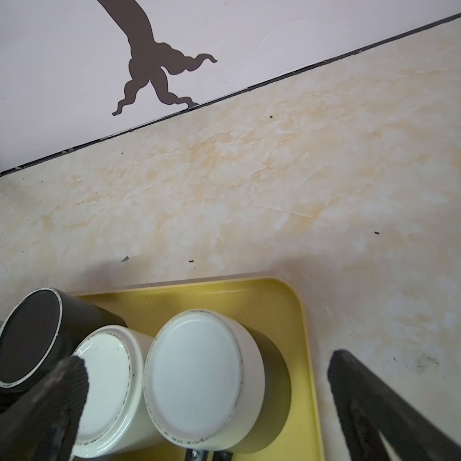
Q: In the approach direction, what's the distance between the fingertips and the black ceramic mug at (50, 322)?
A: 11 cm from the fingertips.
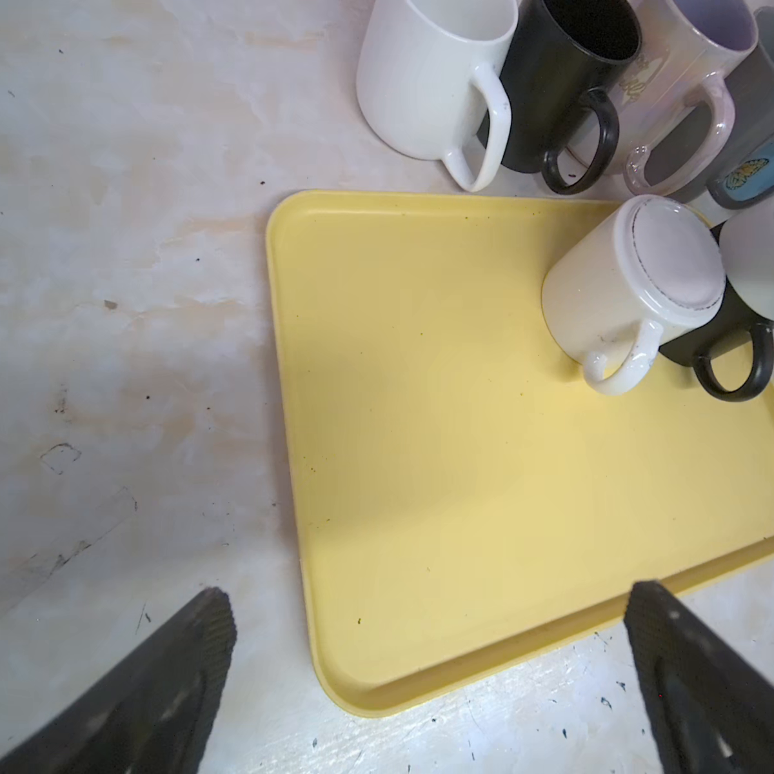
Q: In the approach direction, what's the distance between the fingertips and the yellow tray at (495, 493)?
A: 14 cm from the fingertips.
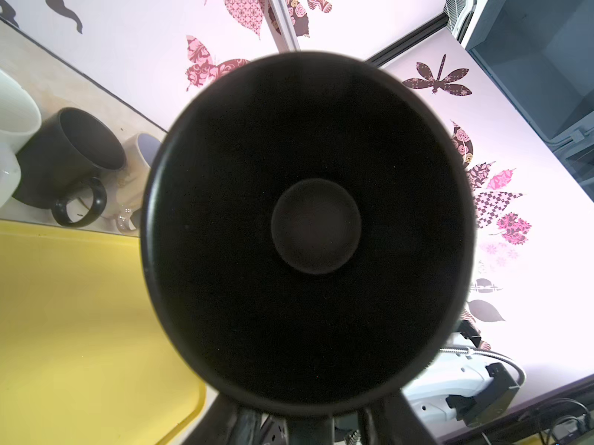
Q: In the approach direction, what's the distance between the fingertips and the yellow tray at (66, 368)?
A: 10 cm from the fingertips.
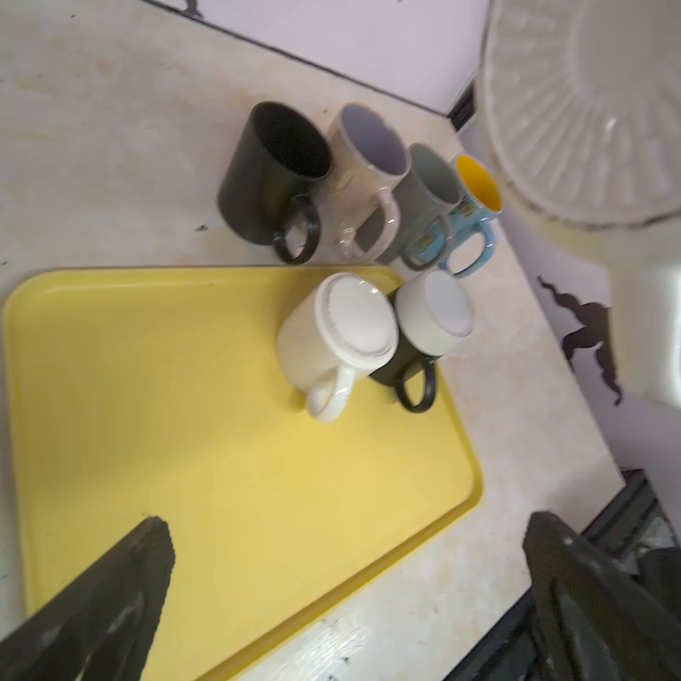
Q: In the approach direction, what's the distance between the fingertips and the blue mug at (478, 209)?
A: 39 cm from the fingertips.
